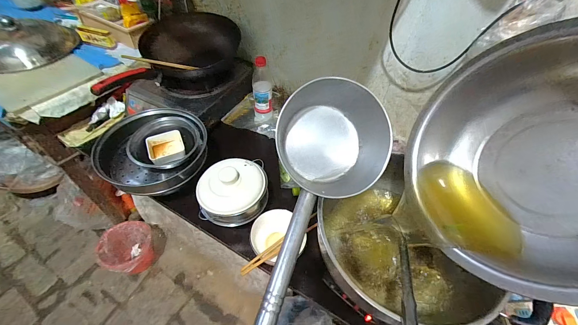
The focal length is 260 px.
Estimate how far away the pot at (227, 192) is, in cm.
63.9
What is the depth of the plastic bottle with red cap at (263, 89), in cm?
86.2
